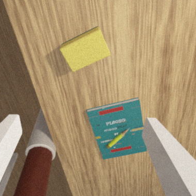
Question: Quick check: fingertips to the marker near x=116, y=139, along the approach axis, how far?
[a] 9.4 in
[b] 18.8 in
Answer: [a] 9.4 in

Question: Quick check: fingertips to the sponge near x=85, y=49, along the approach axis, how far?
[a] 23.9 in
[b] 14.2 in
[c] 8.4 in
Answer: [c] 8.4 in

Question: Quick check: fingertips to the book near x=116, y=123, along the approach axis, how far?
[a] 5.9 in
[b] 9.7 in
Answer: [b] 9.7 in

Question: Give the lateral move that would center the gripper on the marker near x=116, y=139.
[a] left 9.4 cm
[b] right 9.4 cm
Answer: [b] right 9.4 cm

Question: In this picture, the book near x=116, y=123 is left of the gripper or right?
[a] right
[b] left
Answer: [a] right

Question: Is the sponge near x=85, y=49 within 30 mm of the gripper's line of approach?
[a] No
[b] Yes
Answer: [b] Yes

